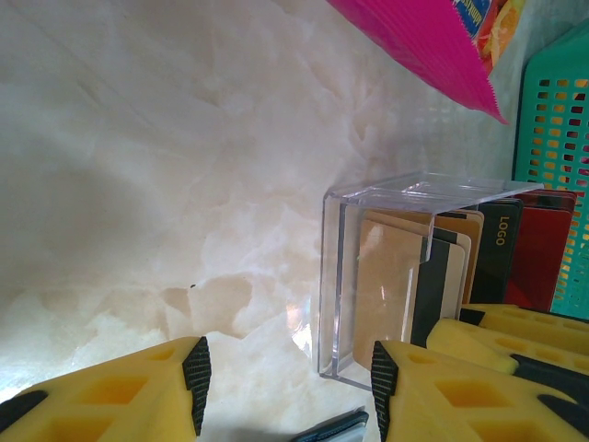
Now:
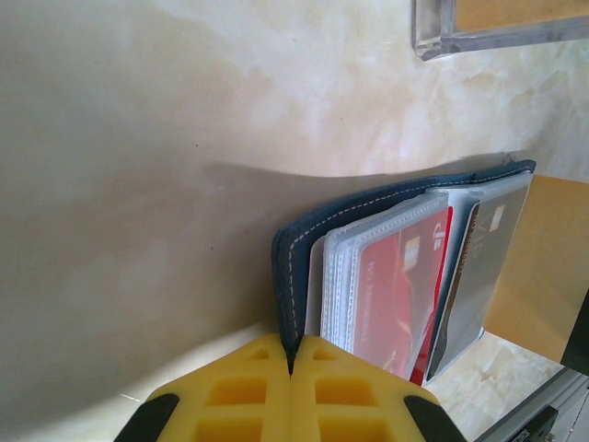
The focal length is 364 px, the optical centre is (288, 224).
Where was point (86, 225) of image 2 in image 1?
out of view
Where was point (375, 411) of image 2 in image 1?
on the gripper
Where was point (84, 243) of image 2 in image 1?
out of view
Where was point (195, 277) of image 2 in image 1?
out of view
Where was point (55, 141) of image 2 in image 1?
out of view
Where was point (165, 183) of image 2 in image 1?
out of view
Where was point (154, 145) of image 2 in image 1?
out of view
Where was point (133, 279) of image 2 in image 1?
out of view
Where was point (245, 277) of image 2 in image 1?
out of view
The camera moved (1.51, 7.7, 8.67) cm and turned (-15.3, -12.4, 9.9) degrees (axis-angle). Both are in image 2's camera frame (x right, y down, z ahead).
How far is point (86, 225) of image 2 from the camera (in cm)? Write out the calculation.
Match in image 1: out of view, so can't triangulate
Depth by eye: about 7.1 cm
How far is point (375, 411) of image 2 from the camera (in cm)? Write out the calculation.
Match in image 1: it moves with the camera, so can't triangulate
Depth by eye: about 5.9 cm
